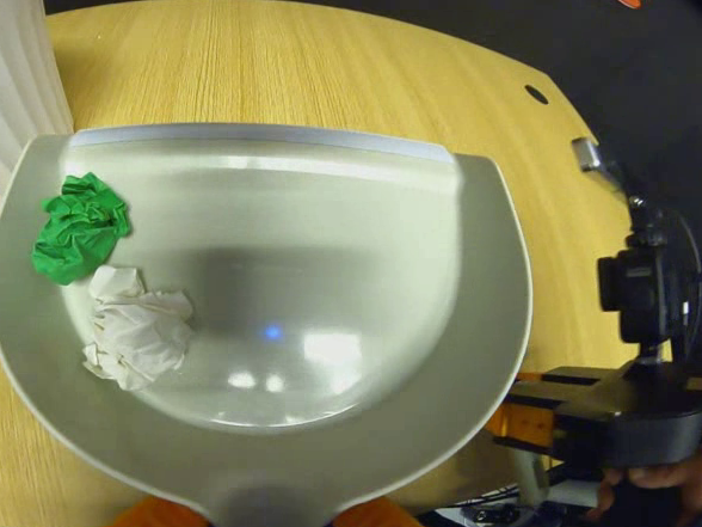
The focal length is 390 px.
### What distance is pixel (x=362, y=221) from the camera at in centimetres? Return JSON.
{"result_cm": 15.8}

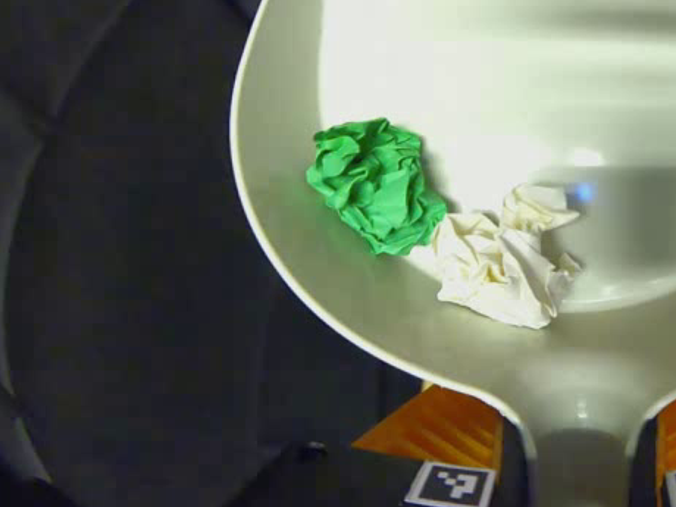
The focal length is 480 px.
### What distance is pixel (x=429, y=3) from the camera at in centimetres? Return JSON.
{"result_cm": 12.6}

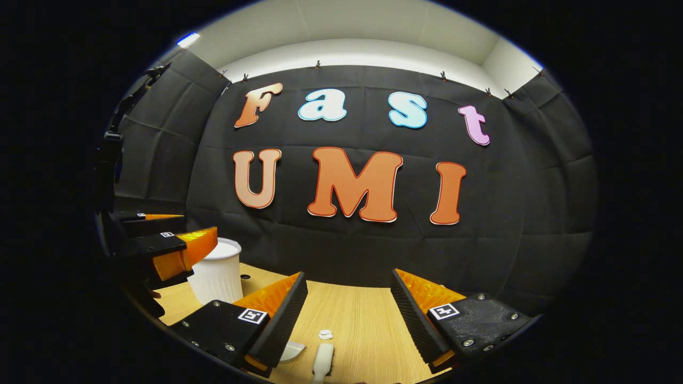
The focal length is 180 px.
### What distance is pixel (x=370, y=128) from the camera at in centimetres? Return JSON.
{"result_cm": 65.3}

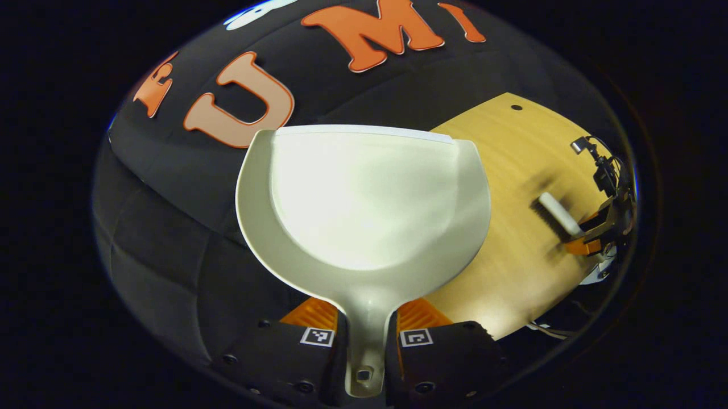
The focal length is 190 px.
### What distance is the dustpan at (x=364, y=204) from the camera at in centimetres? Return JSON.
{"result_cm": 14.1}

